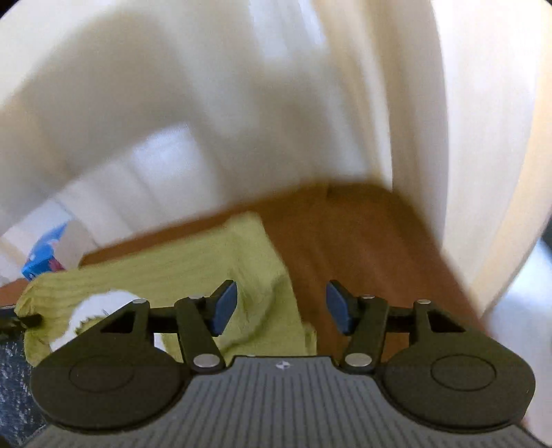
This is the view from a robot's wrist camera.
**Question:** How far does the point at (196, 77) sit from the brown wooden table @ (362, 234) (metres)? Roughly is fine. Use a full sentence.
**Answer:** The 3D distance between the brown wooden table @ (362, 234) and the point at (196, 77) comes to 0.25 meters.

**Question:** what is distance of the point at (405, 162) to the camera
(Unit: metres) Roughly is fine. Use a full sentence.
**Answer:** The image puts the point at (405, 162) at a depth of 0.27 meters.

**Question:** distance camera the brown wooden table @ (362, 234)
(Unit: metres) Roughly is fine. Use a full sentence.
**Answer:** The distance between the lens and the brown wooden table @ (362, 234) is 0.24 meters.

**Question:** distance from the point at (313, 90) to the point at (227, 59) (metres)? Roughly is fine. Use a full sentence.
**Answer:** Between the point at (313, 90) and the point at (227, 59), the distance is 0.11 meters.

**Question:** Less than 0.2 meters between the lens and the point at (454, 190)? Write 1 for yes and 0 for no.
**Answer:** 0

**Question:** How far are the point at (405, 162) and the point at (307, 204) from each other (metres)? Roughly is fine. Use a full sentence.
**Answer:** Measured in 3D, the distance from the point at (405, 162) to the point at (307, 204) is 0.13 meters.

